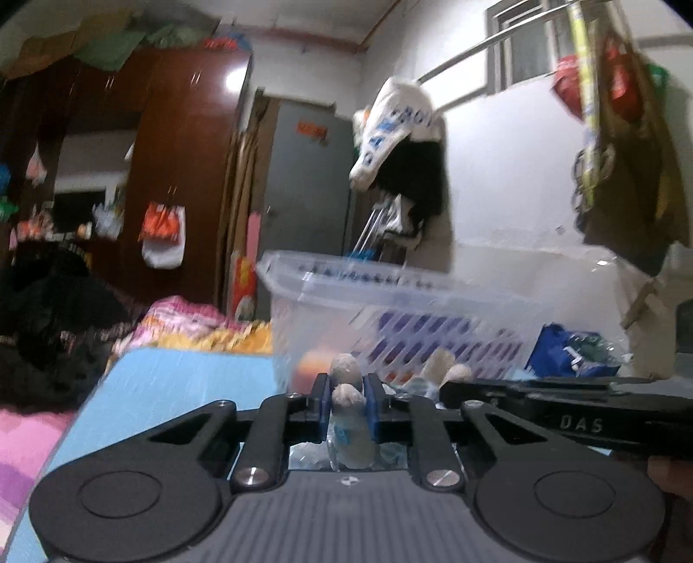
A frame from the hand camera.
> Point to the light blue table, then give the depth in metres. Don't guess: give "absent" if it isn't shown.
column 186, row 381, 0.28 metres
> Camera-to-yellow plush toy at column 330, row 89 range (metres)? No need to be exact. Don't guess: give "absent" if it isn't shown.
absent
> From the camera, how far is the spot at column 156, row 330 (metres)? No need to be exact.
0.96 metres
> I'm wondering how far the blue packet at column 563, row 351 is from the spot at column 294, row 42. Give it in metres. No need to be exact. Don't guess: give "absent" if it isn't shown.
3.37 metres
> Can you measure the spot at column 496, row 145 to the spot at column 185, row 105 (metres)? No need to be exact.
2.15 metres
